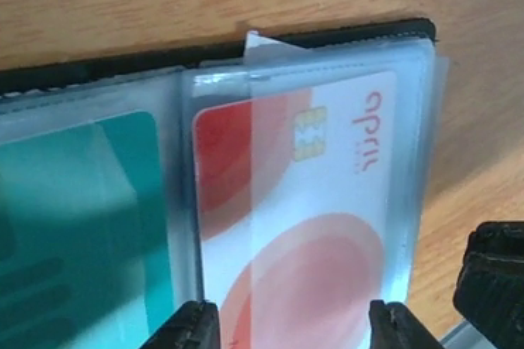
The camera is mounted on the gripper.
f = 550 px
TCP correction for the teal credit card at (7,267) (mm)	left 44, up 17
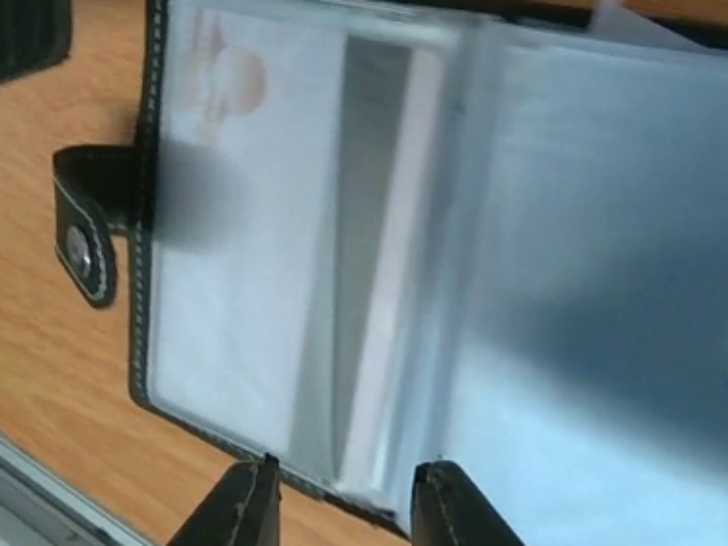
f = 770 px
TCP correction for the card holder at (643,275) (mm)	right 43, up 18
